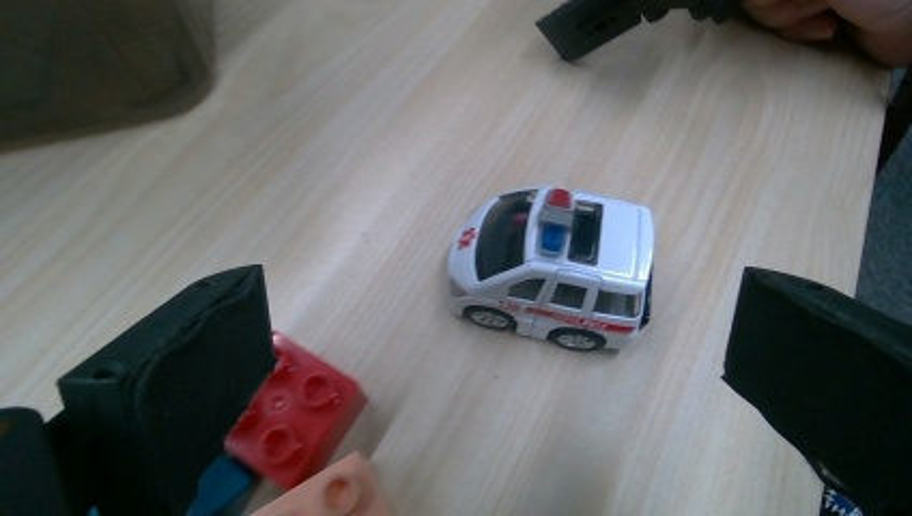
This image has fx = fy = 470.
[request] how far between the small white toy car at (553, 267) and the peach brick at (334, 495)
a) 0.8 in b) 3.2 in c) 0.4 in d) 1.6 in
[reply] b) 3.2 in
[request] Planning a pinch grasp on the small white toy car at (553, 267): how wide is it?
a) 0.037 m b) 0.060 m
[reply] b) 0.060 m
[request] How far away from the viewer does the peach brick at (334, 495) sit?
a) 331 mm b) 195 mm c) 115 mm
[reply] c) 115 mm
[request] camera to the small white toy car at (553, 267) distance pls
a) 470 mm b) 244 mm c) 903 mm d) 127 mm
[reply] d) 127 mm
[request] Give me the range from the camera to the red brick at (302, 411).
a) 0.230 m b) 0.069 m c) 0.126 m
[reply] c) 0.126 m
